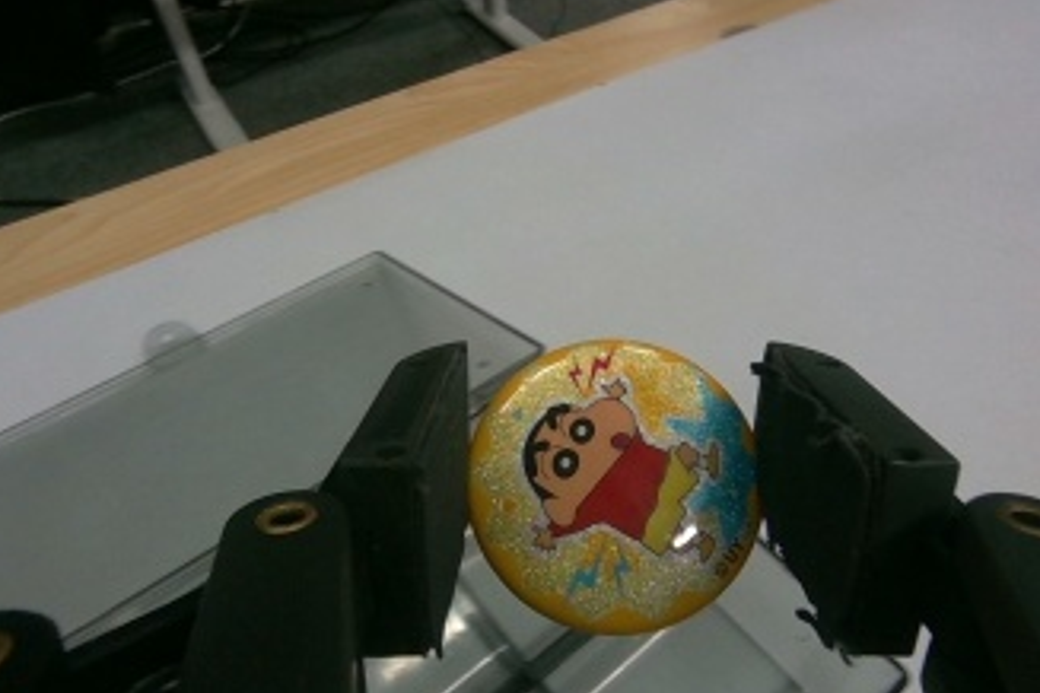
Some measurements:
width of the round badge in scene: 0.036 m.
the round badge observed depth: 0.089 m.
